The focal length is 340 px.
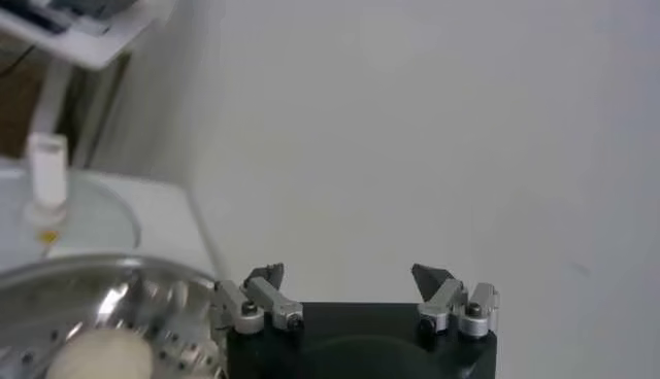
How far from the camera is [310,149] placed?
58.3 centimetres

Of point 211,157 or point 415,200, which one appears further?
point 211,157

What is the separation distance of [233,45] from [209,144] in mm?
253

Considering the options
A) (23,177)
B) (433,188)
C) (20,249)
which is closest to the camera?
(433,188)

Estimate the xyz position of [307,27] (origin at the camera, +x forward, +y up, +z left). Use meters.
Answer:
(0.640, 0.312, 0.049)

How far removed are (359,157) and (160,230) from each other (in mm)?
416

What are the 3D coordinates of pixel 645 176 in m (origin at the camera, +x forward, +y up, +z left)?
(0.267, 0.011, -0.248)

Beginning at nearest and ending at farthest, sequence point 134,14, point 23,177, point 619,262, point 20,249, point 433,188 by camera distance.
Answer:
point 619,262
point 433,188
point 20,249
point 23,177
point 134,14

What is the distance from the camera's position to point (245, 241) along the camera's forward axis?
2.257 feet

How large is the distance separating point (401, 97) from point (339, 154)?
13.0 cm

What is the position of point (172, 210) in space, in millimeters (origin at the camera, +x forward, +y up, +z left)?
(696, -41, 333)

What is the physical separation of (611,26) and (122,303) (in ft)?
1.792

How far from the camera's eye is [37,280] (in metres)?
0.297

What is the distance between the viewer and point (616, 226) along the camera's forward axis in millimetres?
275

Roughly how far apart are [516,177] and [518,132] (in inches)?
1.80

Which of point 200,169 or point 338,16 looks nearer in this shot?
point 338,16

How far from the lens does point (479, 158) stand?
0.362 m

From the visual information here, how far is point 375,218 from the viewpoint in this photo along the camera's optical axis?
0.452 metres

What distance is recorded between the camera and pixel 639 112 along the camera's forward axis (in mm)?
277

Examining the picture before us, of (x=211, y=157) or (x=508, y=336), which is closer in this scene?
(x=508, y=336)

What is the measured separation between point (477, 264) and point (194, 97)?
0.884 meters

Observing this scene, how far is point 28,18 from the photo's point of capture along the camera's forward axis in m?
0.567

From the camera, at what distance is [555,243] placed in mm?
301
